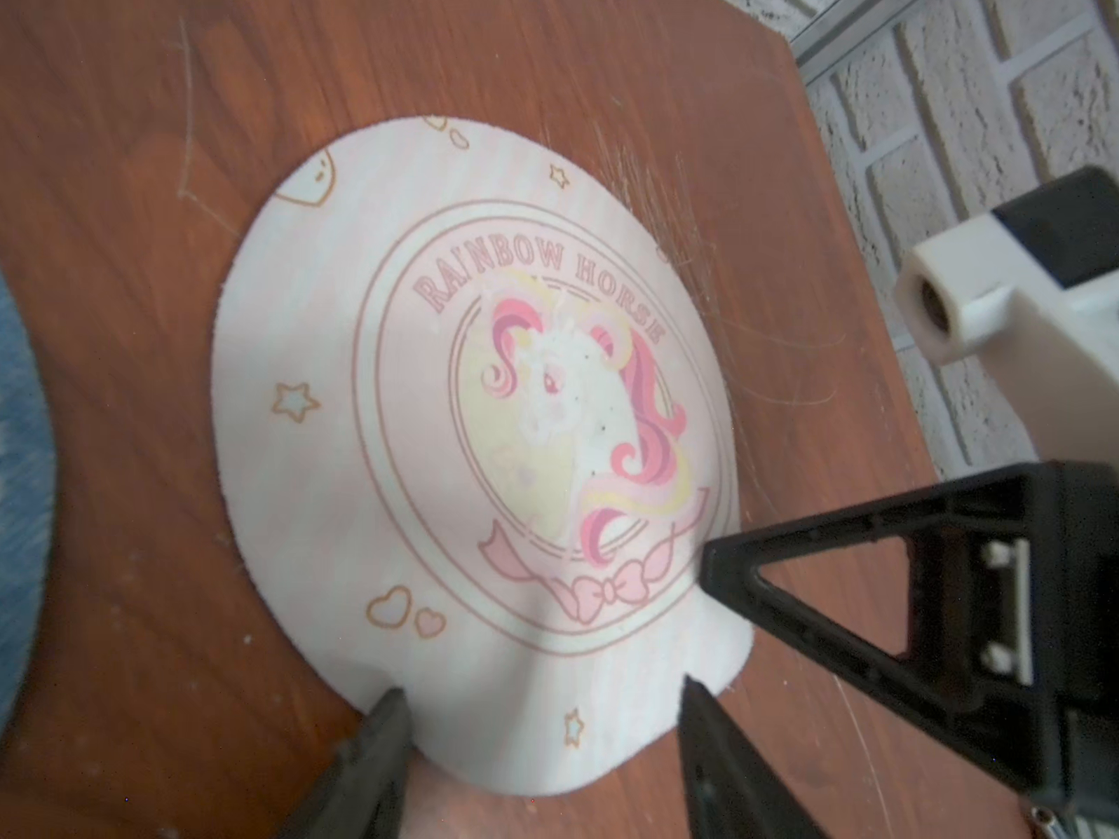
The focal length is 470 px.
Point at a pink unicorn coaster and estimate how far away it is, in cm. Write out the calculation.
Position in the image: (472, 425)
Edge pixels: (431, 117), (521, 794)
Size in pixels = √((521 - 431)² + (794 - 117)²) = 683 px
Physical size ≈ 17.2 cm
Depth = focal length · physical size / size in pixels = 470 · 17.2 / 683 = 11.8 cm
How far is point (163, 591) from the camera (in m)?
0.08
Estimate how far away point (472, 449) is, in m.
0.12
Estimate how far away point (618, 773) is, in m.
0.13
